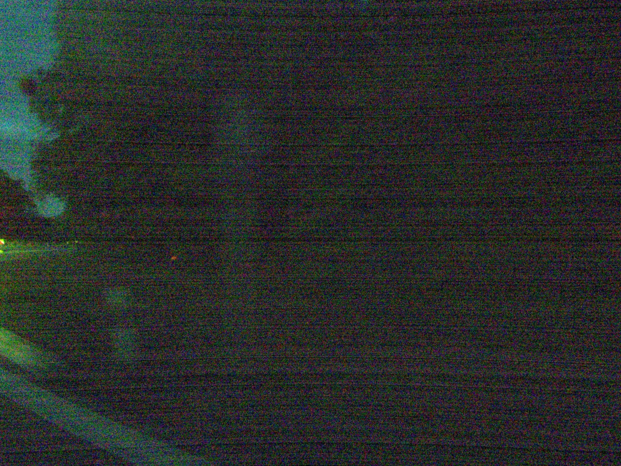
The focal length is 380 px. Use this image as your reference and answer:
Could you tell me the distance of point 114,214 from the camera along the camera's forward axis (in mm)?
13023

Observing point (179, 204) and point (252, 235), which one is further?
point (179, 204)

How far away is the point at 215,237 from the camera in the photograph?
371 inches

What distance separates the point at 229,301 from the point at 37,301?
5.10 metres

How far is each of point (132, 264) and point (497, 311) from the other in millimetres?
11868

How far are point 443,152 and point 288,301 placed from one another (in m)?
3.66

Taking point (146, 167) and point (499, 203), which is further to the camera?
point (146, 167)

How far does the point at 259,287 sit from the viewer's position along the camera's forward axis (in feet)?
26.3

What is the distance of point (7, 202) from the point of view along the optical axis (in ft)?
216

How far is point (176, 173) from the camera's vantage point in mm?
9839

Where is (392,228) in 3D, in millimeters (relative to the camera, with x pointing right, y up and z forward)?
(1434, 81, 6636)

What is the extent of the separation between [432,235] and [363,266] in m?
1.27

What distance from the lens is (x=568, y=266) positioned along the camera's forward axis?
5.23m

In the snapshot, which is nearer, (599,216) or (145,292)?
(599,216)

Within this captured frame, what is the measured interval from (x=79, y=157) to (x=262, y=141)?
11.7 m

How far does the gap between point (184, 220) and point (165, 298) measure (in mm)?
3685

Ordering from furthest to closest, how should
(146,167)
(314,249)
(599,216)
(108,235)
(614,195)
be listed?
1. (108,235)
2. (146,167)
3. (314,249)
4. (599,216)
5. (614,195)

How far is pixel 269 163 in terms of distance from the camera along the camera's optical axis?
8.98 meters

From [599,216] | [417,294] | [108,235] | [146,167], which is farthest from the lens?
[108,235]

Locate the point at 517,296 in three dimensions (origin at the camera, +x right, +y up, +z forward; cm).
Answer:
(311, -91, 564)

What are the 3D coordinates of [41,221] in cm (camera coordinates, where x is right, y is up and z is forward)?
(-4971, 209, 7142)

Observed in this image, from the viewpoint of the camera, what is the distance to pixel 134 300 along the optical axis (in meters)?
8.92

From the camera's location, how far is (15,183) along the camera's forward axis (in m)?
63.6
